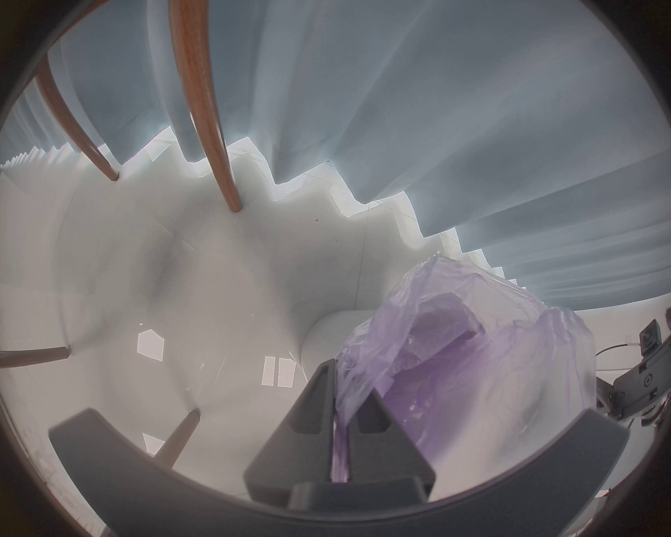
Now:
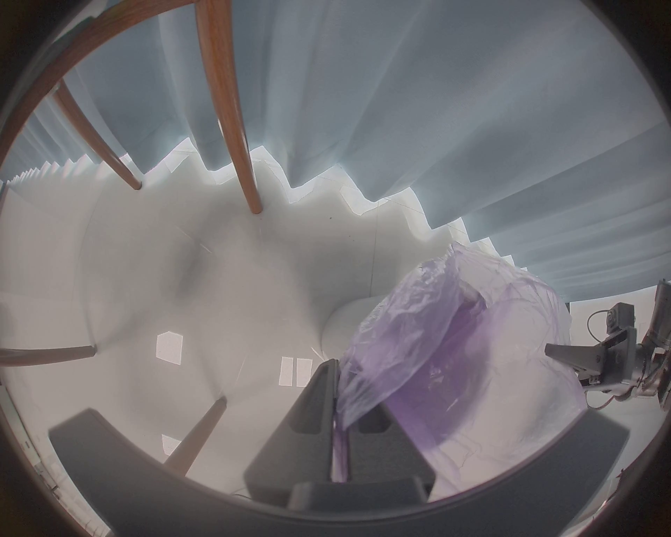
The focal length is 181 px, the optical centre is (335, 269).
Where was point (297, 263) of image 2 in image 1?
[278, 268]
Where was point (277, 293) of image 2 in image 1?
[255, 300]
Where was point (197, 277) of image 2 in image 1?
[170, 279]
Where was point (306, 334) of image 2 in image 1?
[285, 345]
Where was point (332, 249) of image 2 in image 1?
[316, 254]
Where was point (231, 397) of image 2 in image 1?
[205, 409]
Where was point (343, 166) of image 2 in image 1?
[333, 164]
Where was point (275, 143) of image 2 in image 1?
[261, 135]
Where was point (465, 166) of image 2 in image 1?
[465, 173]
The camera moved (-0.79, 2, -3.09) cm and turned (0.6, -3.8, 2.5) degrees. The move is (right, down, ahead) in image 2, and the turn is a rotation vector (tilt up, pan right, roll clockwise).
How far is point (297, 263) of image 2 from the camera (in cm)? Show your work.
In image 1: (278, 268)
Lens distortion: small
Corrected for the turn = (278, 268) rotated by (-0.6, 3.8, -2.5) degrees = (291, 272)
Disparity in y = 272 − 263 = 9 px, too small to triangulate
Depth by eye ≈ 40.8 cm
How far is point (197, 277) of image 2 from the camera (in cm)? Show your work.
In image 1: (170, 279)
Lens distortion: too large to triangulate
Depth by eye ≈ 33.9 cm
